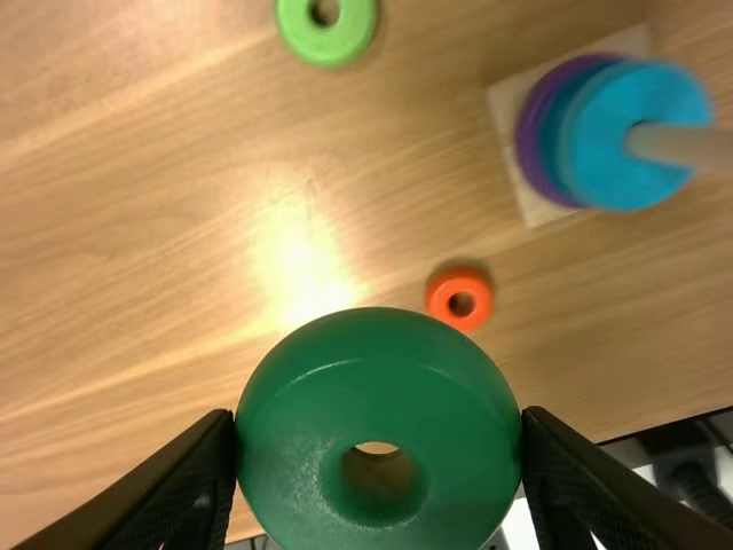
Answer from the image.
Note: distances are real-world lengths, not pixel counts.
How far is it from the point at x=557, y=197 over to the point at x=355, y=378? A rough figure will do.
around 0.19 meters
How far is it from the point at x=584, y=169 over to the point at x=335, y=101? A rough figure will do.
around 0.14 meters
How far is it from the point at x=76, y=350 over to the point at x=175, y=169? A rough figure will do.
around 0.16 meters
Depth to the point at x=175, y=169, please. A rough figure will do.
around 0.27 meters
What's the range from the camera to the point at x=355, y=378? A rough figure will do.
around 0.08 meters
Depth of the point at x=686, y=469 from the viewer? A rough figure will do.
around 0.35 meters
